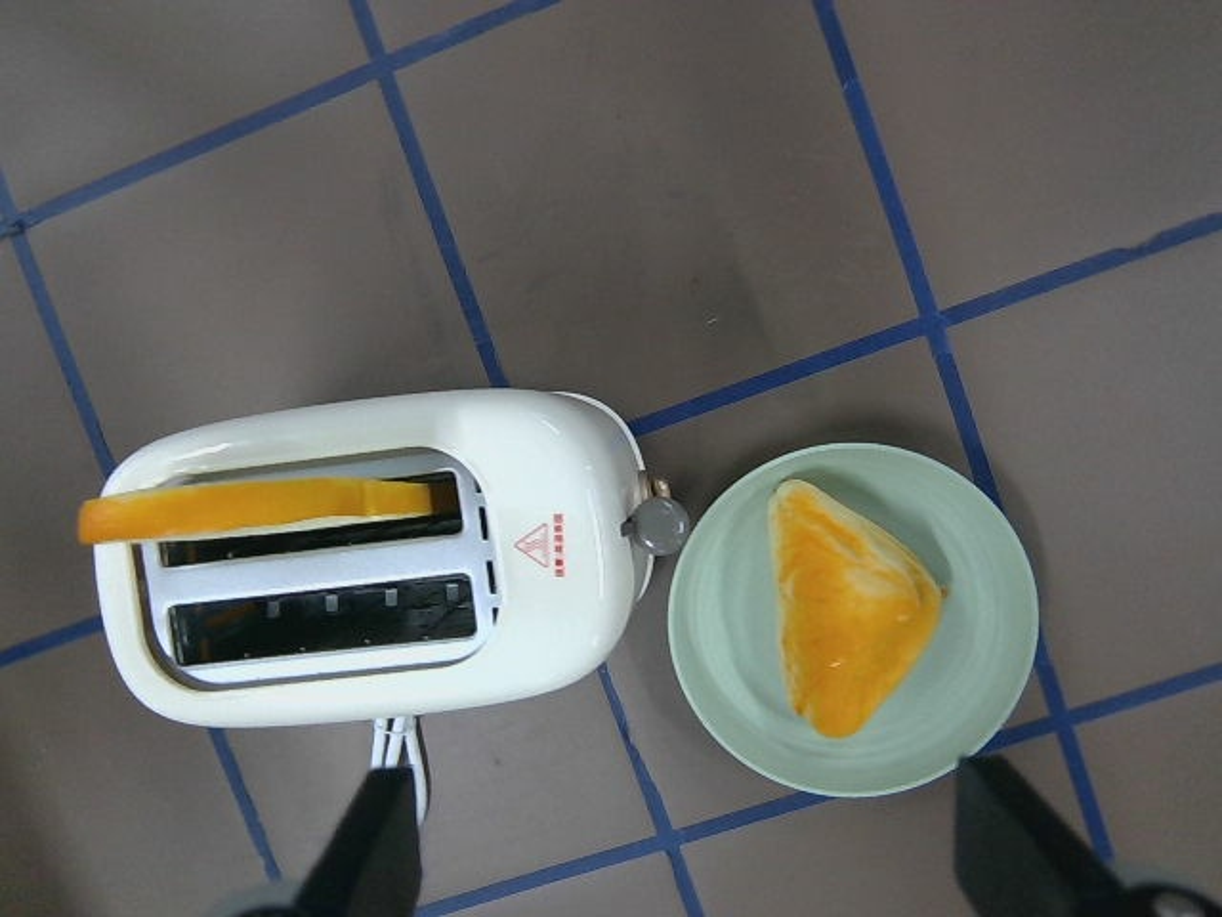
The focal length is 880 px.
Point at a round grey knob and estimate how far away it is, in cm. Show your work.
Location: (659, 526)
Edges: (638, 508), (682, 542)
Span in the image = sqrt((682 - 638)^2 + (542 - 508)^2) = 56 px
Real span ≈ 2.3 cm
Distance = focal length * real span / span in the image = 880 * 2.3 / 56 = 36.1 cm
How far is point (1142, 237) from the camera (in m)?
0.477
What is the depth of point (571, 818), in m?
0.538
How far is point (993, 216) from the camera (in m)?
0.481
